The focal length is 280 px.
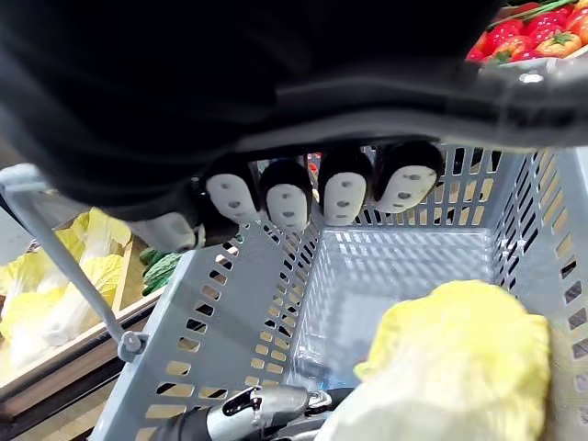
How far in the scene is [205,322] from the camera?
8.83 inches

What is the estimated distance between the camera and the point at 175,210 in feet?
0.240

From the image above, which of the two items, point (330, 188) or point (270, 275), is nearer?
point (330, 188)

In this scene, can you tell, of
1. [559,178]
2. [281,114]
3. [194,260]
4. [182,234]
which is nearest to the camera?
[281,114]

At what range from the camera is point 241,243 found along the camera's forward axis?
27.0cm

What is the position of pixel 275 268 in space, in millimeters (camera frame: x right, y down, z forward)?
(-14, 42, 313)

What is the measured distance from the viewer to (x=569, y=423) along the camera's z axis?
0.123 m

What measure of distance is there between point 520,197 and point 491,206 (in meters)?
0.100

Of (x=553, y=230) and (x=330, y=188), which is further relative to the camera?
(x=553, y=230)

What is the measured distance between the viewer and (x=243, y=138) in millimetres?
62

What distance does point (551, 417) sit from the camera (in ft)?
0.526

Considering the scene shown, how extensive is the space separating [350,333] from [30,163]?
31.9 centimetres

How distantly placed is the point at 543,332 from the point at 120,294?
1.664 ft

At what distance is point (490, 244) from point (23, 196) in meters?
0.430

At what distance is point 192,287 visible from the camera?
22.4cm

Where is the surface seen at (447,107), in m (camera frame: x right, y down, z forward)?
(0.031, -0.024, 0.054)

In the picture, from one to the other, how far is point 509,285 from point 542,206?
13.0 centimetres

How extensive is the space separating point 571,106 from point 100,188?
0.094 meters

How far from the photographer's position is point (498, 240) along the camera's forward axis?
0.306 meters

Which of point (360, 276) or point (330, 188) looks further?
point (360, 276)

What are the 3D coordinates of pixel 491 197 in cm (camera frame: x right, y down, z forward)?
(23.0, -3.8, 31.5)

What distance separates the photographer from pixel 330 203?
0.288ft

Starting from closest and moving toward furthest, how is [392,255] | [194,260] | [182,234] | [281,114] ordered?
[281,114], [182,234], [194,260], [392,255]
